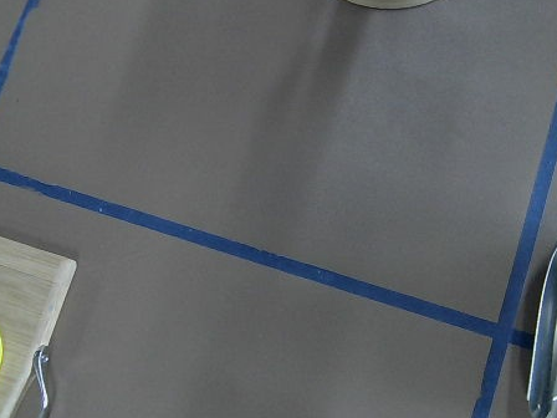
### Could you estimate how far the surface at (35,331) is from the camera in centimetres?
about 38.1 centimetres

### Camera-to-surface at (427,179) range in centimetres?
about 40.1 centimetres

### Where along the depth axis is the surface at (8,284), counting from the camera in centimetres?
about 38.9 centimetres

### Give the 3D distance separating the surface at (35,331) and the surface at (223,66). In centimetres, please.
about 22.9 centimetres

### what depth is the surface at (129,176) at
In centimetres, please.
about 41.5 centimetres

